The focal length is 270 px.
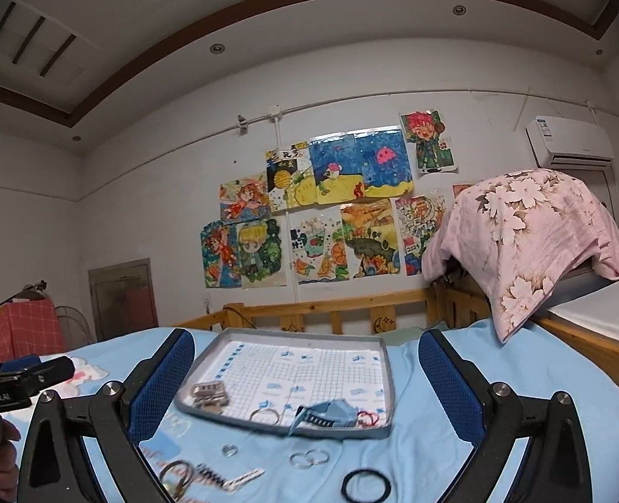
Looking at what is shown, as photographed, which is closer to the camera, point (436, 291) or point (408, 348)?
point (408, 348)

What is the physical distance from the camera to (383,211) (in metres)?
1.243

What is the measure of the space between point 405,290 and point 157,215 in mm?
1562

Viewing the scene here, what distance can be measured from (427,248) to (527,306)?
740 mm

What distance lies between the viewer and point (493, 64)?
1077 mm

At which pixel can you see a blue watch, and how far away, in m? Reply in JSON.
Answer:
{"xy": [328, 414], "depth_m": 0.309}

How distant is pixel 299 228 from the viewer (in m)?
1.333

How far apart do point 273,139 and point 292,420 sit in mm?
1367

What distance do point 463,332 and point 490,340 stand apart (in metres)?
0.081

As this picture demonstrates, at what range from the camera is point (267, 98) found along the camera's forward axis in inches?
55.14

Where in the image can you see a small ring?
(228, 449)

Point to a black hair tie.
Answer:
(365, 486)

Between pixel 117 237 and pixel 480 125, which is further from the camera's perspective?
pixel 117 237

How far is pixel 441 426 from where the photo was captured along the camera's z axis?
0.244 m

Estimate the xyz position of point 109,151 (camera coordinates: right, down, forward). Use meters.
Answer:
(-1.754, -0.895, 1.747)

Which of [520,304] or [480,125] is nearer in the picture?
[520,304]

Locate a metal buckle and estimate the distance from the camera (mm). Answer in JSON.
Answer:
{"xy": [210, 393], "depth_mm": 360}

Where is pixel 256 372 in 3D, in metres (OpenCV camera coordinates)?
(-0.098, 0.224, 0.454)

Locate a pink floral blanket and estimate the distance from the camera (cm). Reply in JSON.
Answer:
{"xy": [523, 231], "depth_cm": 41.9}

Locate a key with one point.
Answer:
(210,479)

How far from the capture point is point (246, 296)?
1391mm

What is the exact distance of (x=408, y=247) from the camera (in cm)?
121.3

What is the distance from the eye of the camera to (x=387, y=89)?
49.01 inches
